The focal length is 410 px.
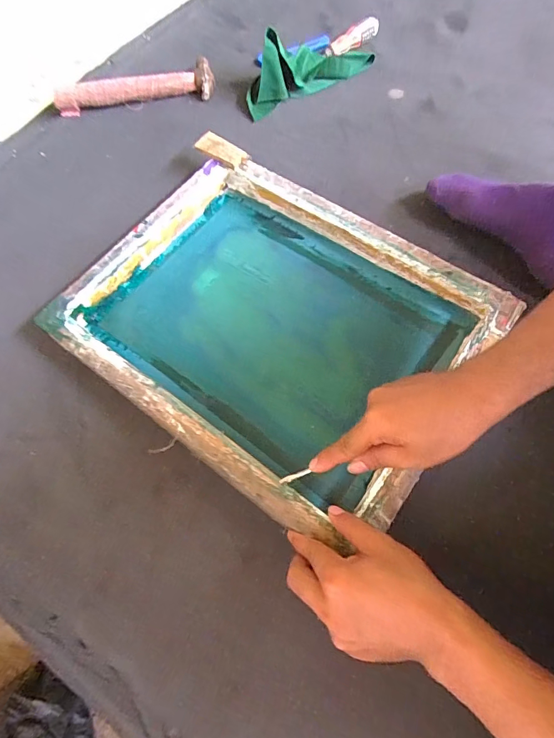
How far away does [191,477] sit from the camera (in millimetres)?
441

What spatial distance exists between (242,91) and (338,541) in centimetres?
67.9

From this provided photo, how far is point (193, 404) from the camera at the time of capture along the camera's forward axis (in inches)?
18.79

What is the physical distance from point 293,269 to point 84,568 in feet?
1.357

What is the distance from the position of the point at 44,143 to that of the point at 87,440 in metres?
0.495

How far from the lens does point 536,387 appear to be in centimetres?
31.4

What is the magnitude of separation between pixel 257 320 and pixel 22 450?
0.307 meters

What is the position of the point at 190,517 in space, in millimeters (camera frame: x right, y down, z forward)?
(-90, 154, 424)

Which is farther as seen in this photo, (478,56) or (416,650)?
(478,56)

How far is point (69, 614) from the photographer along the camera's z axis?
378mm

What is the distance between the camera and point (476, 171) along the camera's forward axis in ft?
1.997

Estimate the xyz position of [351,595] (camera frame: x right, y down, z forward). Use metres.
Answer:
(0.058, 0.176, 0.317)

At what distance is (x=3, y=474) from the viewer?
0.437 meters

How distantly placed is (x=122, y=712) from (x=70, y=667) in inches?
2.38

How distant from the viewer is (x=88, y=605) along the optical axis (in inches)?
15.04

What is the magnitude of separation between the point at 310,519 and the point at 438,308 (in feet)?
0.984

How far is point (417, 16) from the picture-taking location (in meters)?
0.736

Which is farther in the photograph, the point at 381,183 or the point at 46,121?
the point at 46,121

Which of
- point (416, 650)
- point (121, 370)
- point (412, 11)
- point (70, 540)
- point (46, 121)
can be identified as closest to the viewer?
point (416, 650)

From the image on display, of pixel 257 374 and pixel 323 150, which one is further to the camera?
pixel 323 150

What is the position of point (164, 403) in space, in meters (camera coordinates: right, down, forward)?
(-0.122, 0.037, 0.444)

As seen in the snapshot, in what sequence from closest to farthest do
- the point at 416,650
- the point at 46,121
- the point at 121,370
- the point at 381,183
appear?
1. the point at 416,650
2. the point at 121,370
3. the point at 381,183
4. the point at 46,121

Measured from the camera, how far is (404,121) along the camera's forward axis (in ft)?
2.067
